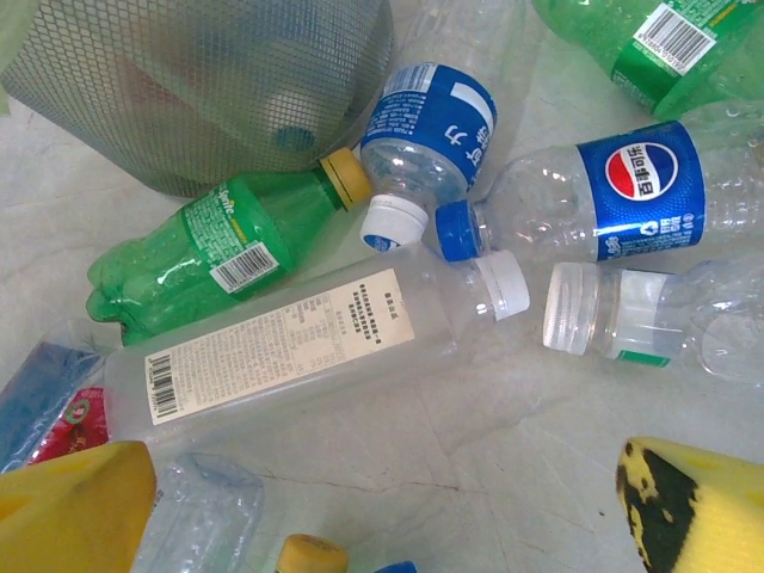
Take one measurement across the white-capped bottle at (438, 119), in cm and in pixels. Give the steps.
Real size: about 5.9 cm
Edges: (382, 95), (488, 142)
Size in pixels = sqrt((488 - 382)^2 + (142 - 95)^2) = 116 px
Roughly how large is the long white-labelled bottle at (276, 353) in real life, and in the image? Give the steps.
Real size: about 20.3 cm
Edges: (107, 407), (521, 277)
Size in pixels = sqrt((521 - 107)^2 + (407 - 277)^2) = 434 px
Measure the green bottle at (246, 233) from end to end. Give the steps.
Real size: about 16.0 cm
Edges: (98, 320), (360, 168)
Size in pixels = sqrt((360 - 98)^2 + (320 - 168)^2) = 303 px
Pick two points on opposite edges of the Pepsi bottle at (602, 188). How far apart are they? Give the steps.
Real size: about 5.3 cm
Edges: (596, 141), (612, 258)
Size in pixels = sqrt((612 - 596)^2 + (258 - 141)^2) = 118 px
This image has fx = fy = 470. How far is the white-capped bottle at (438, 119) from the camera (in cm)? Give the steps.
Depth = focal length * real size / size in pixels = 470 * 5.9 / 116 = 23.9 cm
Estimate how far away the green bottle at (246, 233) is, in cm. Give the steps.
Depth = focal length * real size / size in pixels = 470 * 16.0 / 303 = 24.8 cm
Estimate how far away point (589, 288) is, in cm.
19.9
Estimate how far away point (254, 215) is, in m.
0.233
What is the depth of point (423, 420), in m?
0.240
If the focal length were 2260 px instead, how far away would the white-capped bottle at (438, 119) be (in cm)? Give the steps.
Depth = focal length * real size / size in pixels = 2260 * 5.9 / 116 = 114.9 cm
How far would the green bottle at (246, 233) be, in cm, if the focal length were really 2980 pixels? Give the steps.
Depth = focal length * real size / size in pixels = 2980 * 16.0 / 303 = 157.4 cm
